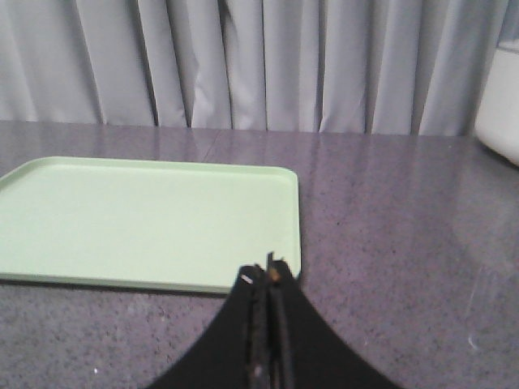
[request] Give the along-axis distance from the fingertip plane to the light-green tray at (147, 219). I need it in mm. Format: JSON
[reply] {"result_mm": 301}
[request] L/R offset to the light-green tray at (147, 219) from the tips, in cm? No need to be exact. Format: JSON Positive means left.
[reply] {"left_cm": 13}
